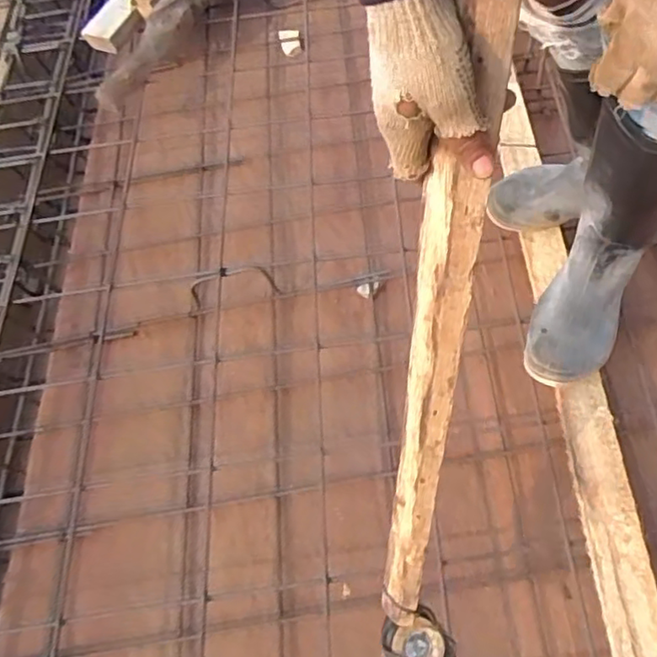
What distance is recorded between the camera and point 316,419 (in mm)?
959

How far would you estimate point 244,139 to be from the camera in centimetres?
123.0

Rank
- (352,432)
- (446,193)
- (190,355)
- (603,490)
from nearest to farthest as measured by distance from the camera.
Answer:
(446,193)
(603,490)
(352,432)
(190,355)

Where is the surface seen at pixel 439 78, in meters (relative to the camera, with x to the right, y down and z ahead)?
(0.071, -0.160, 0.387)

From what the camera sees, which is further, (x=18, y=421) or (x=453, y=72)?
(x=18, y=421)

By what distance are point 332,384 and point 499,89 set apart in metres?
0.61

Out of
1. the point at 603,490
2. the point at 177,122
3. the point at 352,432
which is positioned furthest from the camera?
the point at 177,122

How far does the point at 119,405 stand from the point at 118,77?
647mm

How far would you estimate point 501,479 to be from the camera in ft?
2.82

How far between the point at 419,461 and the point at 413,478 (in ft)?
0.08

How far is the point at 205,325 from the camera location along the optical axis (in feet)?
3.60

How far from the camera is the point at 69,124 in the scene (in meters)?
1.47

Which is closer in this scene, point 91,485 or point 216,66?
point 91,485

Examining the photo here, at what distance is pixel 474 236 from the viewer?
46.8 cm

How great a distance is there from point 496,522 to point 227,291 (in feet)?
1.88

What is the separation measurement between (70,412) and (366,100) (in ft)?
2.51

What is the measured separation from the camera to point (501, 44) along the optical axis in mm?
403

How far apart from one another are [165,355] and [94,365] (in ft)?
0.34

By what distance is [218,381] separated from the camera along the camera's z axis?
100.4 centimetres

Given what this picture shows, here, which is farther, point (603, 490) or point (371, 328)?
point (371, 328)

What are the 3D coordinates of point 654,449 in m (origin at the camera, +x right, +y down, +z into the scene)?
(0.443, 0.165, 0.809)

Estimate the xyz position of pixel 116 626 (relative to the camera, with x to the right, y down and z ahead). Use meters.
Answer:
(-0.257, 0.374, 0.915)

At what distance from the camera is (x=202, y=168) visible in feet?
4.07
